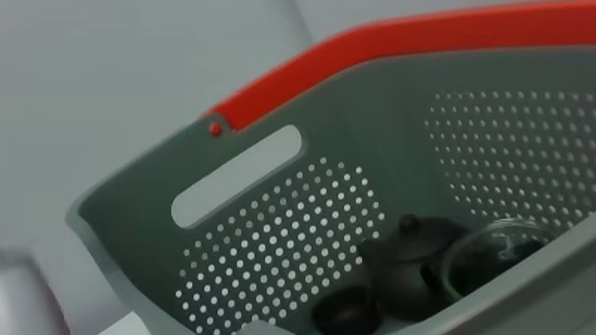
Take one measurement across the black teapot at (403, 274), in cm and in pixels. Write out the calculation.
Real size ~ 6.9 cm
Opposite edges: (393, 314), (418, 216)
Size in the image = sqrt((418 - 393)**2 + (314 - 216)**2) = 101 px
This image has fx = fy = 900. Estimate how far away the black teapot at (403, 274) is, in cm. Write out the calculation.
Depth = focal length * real size / size in the image = 900 * 6.9 / 101 = 61.5 cm
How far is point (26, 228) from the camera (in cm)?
84.0
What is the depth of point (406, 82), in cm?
58.7
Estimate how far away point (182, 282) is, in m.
0.596
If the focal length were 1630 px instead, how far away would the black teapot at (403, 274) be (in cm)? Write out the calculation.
Depth = focal length * real size / size in the image = 1630 * 6.9 / 101 = 111.4 cm
